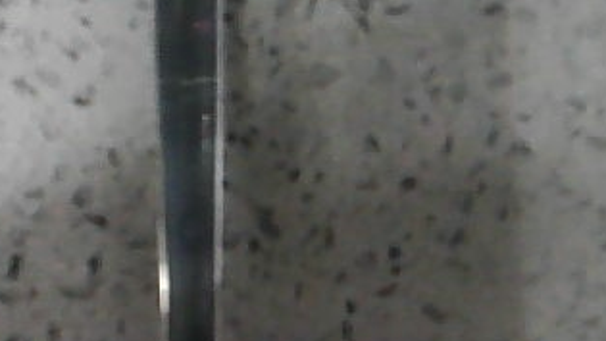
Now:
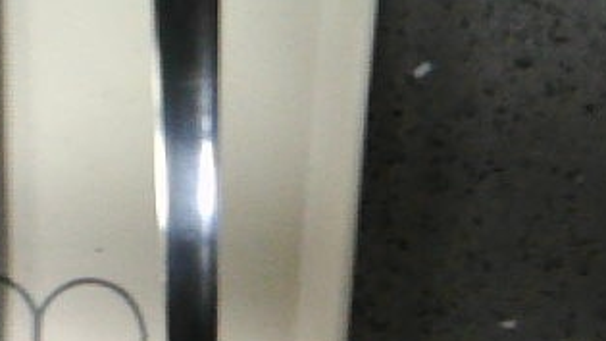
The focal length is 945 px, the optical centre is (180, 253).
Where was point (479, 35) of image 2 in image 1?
out of view
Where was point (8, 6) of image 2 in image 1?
out of view
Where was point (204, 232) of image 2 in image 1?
moved
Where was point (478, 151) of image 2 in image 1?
out of view
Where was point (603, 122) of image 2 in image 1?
out of view
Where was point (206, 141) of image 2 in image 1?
moved
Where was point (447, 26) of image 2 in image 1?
out of view
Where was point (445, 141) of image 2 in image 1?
out of view
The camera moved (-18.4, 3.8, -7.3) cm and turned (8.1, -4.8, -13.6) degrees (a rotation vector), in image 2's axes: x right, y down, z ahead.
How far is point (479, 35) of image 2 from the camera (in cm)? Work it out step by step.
Match in image 1: out of view, so can't triangulate
Depth ≈ 18.9 cm
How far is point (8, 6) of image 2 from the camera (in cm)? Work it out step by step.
Match in image 1: out of view, so can't triangulate
Depth ≈ 18.9 cm
